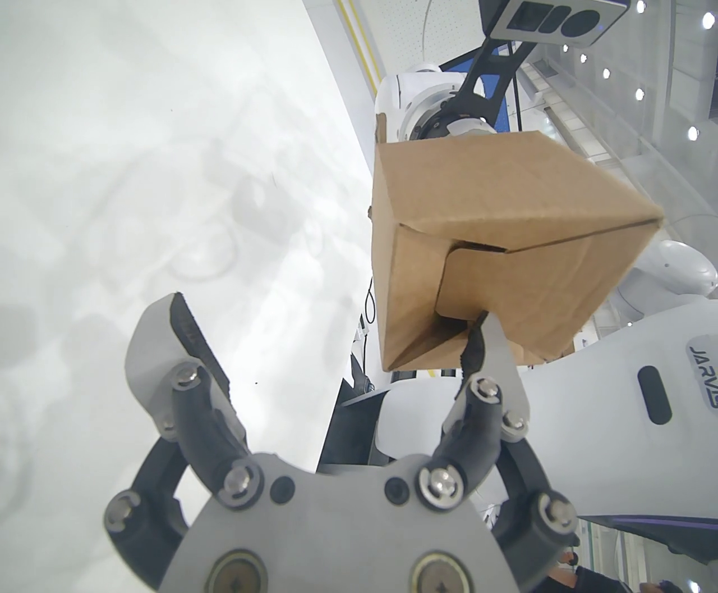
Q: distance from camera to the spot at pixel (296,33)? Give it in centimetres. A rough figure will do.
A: 43 centimetres.
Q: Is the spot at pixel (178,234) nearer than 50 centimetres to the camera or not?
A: Yes.
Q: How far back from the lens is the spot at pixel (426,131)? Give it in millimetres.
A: 212 millimetres.
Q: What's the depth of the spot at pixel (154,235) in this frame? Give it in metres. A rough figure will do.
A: 0.22 metres.
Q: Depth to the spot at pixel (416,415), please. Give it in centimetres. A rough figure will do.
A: 52 centimetres.
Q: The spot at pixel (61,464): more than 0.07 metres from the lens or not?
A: Yes.
